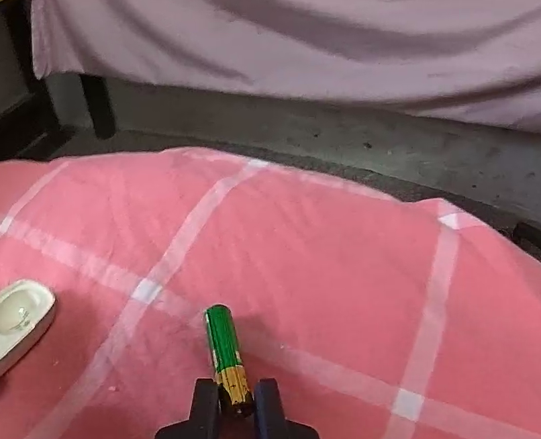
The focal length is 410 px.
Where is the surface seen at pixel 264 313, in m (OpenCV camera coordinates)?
(-0.002, 0.034, 0.147)

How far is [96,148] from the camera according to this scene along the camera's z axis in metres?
1.253

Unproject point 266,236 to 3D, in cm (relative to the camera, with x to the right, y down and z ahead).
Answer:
(-0.2, 0.7, 17.4)

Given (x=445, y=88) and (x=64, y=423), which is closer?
(x=64, y=423)

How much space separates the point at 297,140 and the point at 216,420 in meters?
1.039

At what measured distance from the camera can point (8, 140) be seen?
1.193 metres

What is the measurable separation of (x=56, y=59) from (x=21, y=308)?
1.065 metres

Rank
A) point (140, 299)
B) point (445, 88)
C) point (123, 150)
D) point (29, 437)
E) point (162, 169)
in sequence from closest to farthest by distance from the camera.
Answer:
point (29, 437)
point (140, 299)
point (162, 169)
point (445, 88)
point (123, 150)

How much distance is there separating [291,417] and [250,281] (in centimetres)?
5.7

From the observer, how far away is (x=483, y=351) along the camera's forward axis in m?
0.131

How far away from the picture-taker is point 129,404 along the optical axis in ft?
0.389

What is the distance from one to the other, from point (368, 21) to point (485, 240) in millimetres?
708

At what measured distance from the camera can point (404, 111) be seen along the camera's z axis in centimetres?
82.4

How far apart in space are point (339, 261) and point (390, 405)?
2.45 inches

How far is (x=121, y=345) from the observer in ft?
0.447

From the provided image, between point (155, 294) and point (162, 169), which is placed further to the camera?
point (162, 169)

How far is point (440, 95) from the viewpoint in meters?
0.766

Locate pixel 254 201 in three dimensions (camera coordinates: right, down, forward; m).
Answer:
(-0.007, -0.008, 0.190)

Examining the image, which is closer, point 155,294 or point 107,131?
point 155,294

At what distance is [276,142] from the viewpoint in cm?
112.6

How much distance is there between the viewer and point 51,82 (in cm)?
125.5

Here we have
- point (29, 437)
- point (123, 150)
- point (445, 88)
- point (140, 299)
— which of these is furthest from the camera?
point (123, 150)

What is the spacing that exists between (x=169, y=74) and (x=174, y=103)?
0.654 ft
